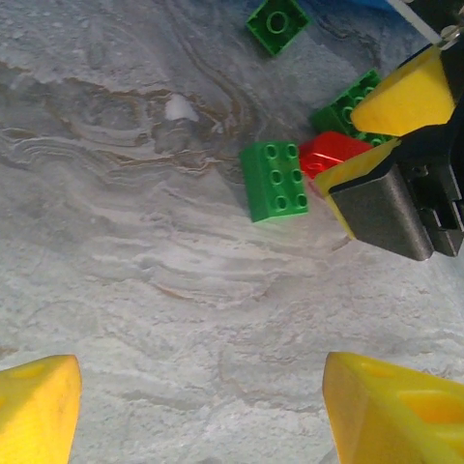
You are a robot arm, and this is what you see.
Operator: Which half, bottom or top, does the green brick at pixel (335, 116) occupy after the frame is given a three-quarter turn anticlockwise?
Robot: Bottom.
Operator: With pixel x increasing to the right, is the green brick at pixel (335, 116)'s x-coordinate minus the image centre's x positive or negative?
Robot: Positive.
